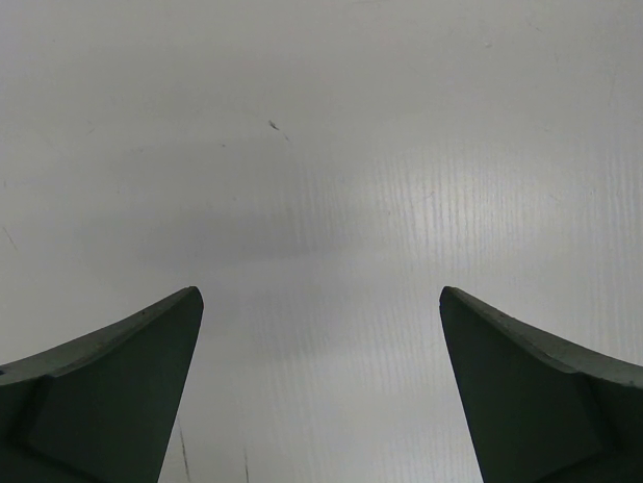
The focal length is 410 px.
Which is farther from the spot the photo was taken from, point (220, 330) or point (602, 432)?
point (220, 330)
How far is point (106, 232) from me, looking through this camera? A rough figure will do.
259mm
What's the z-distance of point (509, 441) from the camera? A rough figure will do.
94mm
